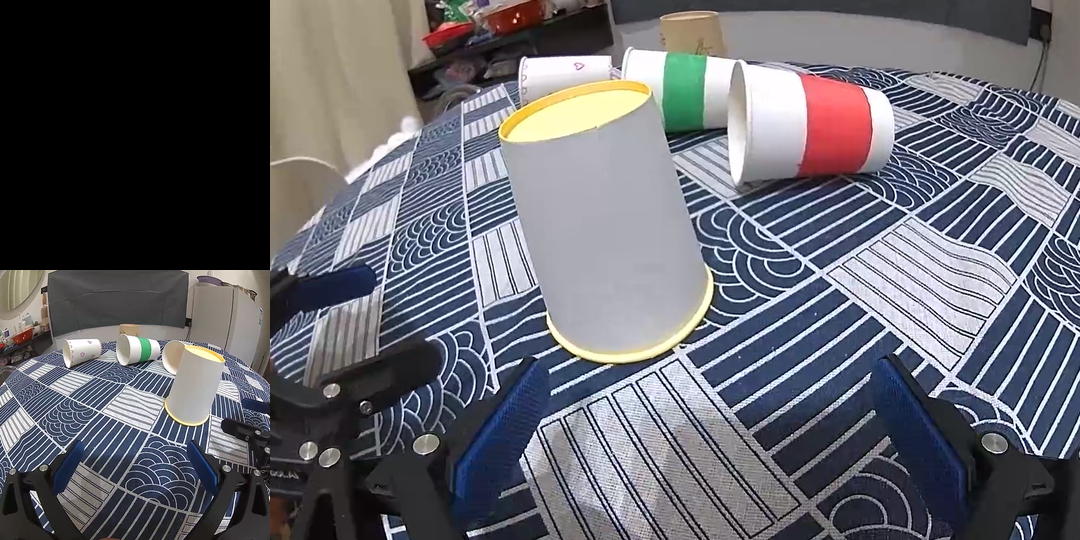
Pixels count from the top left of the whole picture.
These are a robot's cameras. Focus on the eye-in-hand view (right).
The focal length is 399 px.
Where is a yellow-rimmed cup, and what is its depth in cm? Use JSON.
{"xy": [613, 233], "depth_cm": 12.1}
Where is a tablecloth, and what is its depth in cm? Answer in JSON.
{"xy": [965, 284], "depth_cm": 15.7}
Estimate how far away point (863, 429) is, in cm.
11.7
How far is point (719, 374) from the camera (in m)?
0.14
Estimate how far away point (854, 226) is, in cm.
19.8
